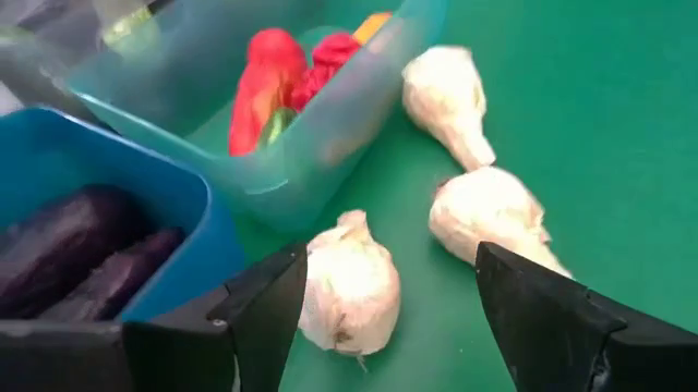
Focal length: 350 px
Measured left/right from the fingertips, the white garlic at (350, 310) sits 1.1 centimeters left.
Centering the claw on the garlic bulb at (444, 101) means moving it 3.6 centimeters right and 4.1 centimeters up.
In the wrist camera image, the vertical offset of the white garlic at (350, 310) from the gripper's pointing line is 2.1 centimeters down.
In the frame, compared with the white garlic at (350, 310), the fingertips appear higher.
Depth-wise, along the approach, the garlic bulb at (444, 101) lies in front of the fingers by 8.9 centimeters.
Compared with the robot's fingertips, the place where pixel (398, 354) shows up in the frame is lower.
